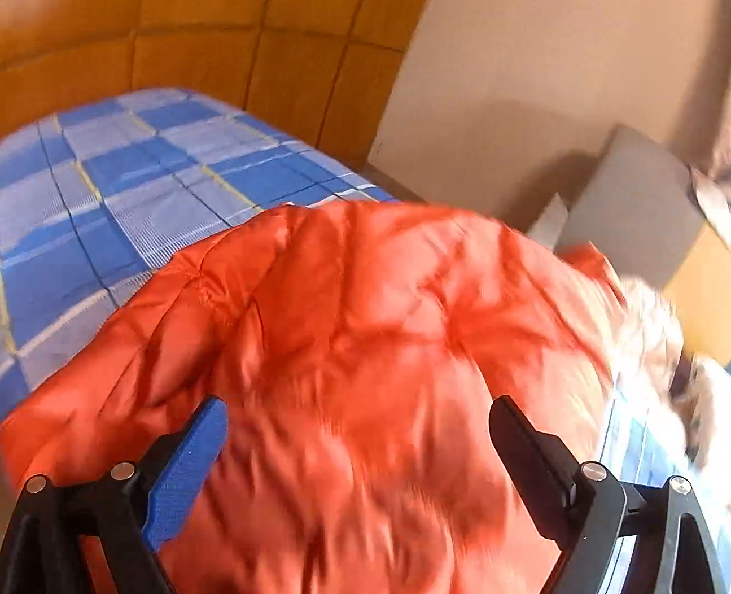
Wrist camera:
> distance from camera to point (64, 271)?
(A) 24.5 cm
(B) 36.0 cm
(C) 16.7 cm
(A) 24.5 cm
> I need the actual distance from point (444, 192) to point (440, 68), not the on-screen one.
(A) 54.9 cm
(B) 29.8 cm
(A) 54.9 cm
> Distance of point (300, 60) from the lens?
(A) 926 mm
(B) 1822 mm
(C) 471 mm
(A) 926 mm
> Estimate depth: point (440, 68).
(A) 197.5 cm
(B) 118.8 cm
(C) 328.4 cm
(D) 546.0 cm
(B) 118.8 cm
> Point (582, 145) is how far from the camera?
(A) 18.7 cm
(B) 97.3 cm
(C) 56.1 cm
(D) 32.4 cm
(B) 97.3 cm
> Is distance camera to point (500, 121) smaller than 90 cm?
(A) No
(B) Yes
(A) No
